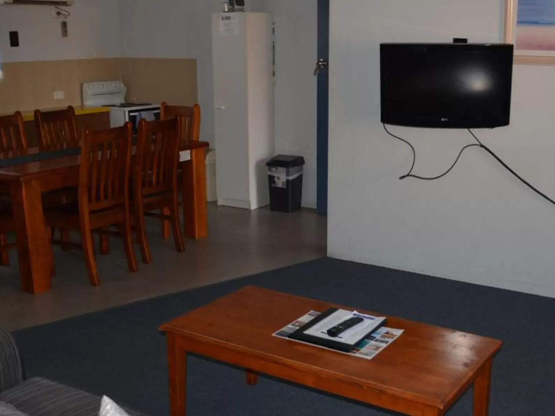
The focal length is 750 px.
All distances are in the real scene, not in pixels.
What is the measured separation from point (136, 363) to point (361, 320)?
128 centimetres

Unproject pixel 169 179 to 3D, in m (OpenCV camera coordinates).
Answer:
(-0.74, -0.19, 5.29)

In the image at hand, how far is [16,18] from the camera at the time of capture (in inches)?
270

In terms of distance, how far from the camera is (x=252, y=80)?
650 centimetres

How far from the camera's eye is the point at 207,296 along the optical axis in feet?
14.7

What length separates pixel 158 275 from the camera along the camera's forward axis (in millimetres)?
4902

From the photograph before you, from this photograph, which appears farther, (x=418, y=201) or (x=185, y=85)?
(x=185, y=85)

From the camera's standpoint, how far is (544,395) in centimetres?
317

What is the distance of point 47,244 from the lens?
4.71 m

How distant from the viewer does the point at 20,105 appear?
22.9ft

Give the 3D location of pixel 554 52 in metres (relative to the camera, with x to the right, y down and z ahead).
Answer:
(1.55, -0.87, 4.13)

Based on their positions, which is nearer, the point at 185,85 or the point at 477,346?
the point at 477,346

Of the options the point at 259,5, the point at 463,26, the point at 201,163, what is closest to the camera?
the point at 463,26

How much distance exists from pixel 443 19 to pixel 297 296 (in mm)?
2103

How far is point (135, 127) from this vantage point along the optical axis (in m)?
6.56

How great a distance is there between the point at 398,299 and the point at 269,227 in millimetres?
1926

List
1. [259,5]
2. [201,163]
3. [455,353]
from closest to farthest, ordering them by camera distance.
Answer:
[455,353] → [201,163] → [259,5]

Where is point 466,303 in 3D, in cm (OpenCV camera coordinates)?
(110, 56, 428)

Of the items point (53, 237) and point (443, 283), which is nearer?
point (443, 283)

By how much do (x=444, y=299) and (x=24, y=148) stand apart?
3.09 meters

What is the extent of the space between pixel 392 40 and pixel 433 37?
0.27 meters

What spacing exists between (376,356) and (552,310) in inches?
79.8

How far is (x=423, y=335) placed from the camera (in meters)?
2.76
